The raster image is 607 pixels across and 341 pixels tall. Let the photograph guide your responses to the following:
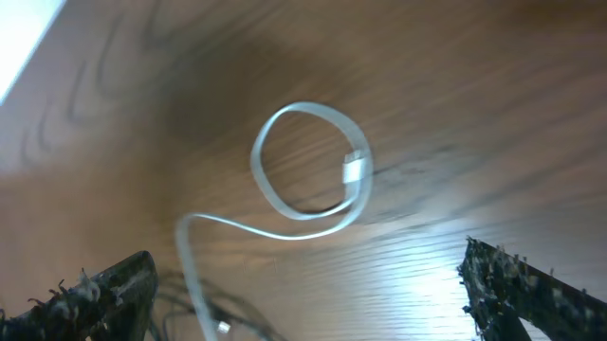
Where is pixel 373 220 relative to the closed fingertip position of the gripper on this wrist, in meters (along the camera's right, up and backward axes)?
(0.056, -0.005, -0.143)

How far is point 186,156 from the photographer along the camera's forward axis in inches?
12.59

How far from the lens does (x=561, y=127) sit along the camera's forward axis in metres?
0.17

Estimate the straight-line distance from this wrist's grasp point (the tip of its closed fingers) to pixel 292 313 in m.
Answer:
0.24

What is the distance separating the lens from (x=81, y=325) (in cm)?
6.6

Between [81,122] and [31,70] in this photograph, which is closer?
[81,122]

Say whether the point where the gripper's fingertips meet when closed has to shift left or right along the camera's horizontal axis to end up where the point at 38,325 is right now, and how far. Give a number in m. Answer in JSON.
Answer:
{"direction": "left", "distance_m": 0.049}

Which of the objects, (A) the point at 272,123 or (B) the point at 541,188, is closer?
(B) the point at 541,188

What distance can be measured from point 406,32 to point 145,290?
0.20 m

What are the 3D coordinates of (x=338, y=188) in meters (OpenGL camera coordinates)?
(0.030, -0.016, -0.245)

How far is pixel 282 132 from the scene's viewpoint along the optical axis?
0.844 ft

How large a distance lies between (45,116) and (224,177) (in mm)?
338

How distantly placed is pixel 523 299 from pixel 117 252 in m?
0.49

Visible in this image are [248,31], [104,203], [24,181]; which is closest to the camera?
[248,31]

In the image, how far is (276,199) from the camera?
0.911 feet

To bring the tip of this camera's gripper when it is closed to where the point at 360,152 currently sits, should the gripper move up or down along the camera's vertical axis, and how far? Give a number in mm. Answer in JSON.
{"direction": "up", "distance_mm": 47}

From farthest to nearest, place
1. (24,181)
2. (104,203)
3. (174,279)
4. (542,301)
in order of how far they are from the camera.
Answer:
(24,181), (104,203), (174,279), (542,301)

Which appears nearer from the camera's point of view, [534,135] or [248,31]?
[534,135]

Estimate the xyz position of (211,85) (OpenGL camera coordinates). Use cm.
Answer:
(-8.2, 7.6, -28.1)

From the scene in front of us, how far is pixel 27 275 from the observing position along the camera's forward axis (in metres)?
0.64

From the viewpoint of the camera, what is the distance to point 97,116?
0.38 meters

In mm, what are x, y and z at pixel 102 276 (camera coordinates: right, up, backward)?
(-50, -27, -77)

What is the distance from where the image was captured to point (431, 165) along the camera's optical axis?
8.18 inches

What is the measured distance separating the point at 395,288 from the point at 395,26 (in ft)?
0.63

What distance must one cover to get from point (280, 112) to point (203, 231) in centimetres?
16.8

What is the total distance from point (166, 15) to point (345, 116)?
0.652 ft

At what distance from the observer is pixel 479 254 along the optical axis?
0.09 meters
